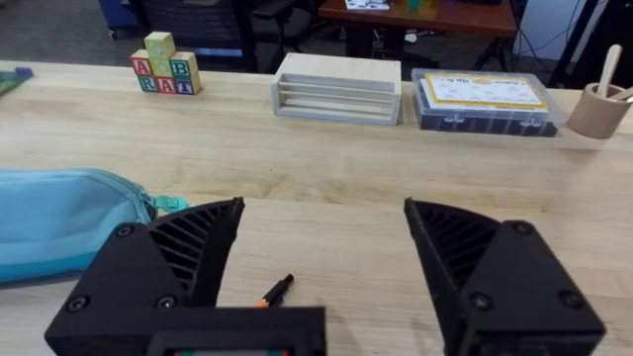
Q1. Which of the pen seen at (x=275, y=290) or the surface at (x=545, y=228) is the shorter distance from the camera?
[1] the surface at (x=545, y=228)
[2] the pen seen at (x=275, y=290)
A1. [2] the pen seen at (x=275, y=290)

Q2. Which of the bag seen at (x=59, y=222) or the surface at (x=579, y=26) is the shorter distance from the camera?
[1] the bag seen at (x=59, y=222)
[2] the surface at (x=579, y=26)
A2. [1] the bag seen at (x=59, y=222)

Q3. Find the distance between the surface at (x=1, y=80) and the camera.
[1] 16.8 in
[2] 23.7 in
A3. [2] 23.7 in

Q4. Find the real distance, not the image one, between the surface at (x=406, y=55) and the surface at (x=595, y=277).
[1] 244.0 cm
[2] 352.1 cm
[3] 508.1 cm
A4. [1] 244.0 cm

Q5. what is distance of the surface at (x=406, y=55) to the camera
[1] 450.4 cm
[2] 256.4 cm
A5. [2] 256.4 cm

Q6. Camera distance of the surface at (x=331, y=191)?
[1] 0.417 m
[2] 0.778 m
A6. [1] 0.417 m

